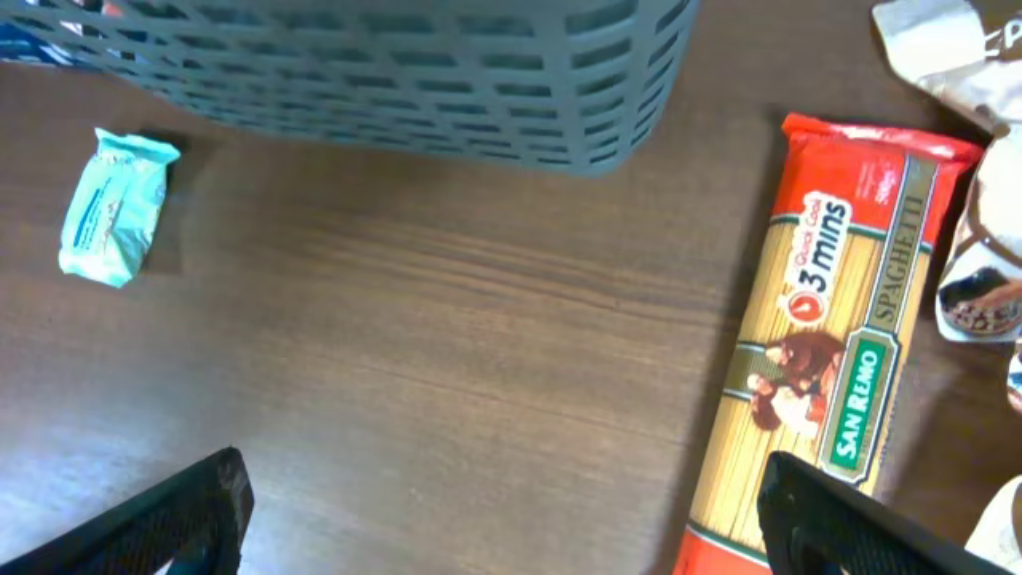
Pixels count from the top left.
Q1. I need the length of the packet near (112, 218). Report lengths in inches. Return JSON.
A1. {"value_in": 4.8}

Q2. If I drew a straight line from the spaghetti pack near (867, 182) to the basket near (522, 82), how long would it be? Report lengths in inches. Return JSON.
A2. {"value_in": 8.2}

